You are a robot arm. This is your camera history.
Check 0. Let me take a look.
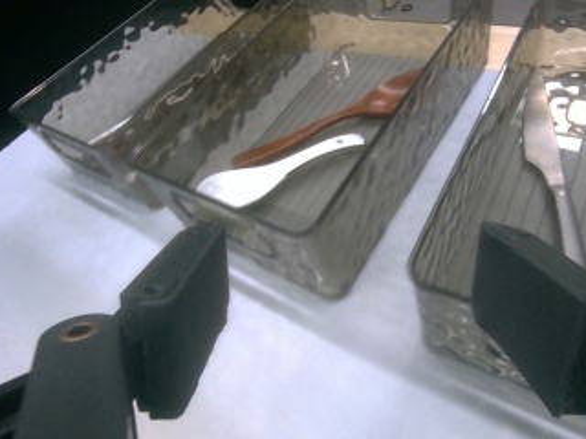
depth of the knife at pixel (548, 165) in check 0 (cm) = 25
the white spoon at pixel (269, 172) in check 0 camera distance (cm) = 31
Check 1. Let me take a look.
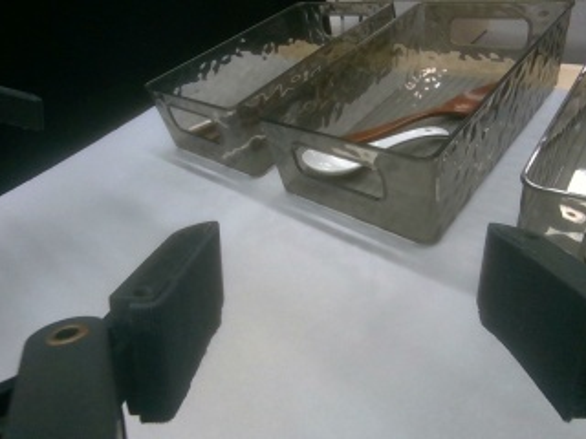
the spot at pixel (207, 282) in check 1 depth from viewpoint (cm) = 9
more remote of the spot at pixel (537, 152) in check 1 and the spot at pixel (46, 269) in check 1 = spot at pixel (46, 269) in check 1
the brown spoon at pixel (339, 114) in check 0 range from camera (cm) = 33
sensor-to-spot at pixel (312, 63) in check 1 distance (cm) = 39
